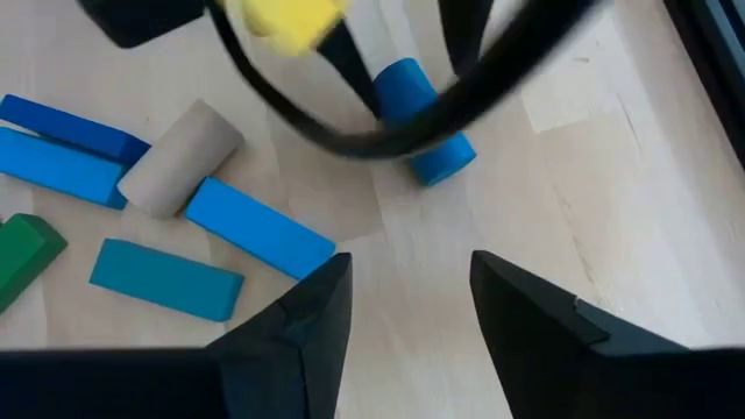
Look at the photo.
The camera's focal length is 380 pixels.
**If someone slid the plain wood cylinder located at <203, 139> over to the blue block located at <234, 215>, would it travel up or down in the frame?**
Down

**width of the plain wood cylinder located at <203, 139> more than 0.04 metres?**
Nope

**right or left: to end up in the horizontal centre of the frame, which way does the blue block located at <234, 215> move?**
Right

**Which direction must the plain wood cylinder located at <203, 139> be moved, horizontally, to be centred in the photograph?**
Right

